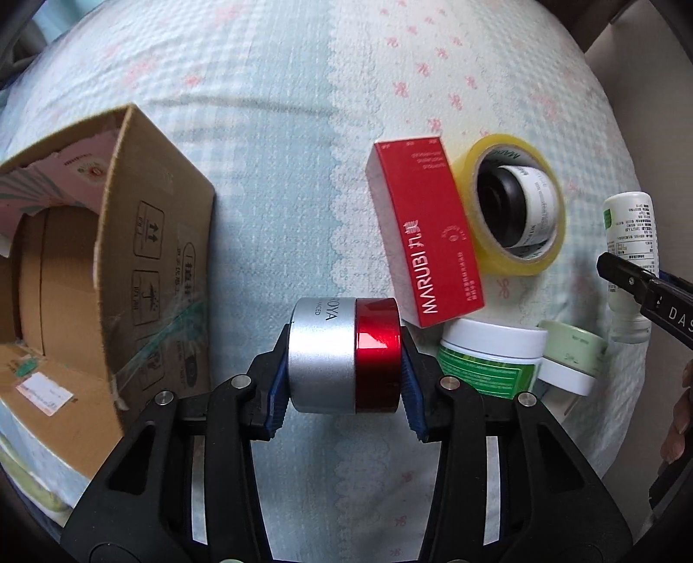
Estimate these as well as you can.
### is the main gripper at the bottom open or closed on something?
It's closed on a red and silver jar.

### I want to know how far pixel <309, 113> is from the camera.
16.1 cm, roughly.

### In the actual world, pixel <275, 90> is how far from pixel <329, 65>?
They're about 4.8 cm apart.

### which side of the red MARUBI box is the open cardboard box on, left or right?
Left

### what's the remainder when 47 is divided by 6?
it's 5

### Estimate how far pixel <532, 268> lies from the shiny red-and-silver cylindrical jar at <343, 355> in the physical scene.
Around 12.7 cm.

### Would you say the shiny red-and-silver cylindrical jar at <343, 355> or pixel <537, 106> is farther from the camera?
Pixel <537, 106>, I'd say.

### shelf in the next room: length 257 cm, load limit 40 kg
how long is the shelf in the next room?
The shelf is 257 cm long.

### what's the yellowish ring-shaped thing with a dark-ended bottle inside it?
a roll of tape

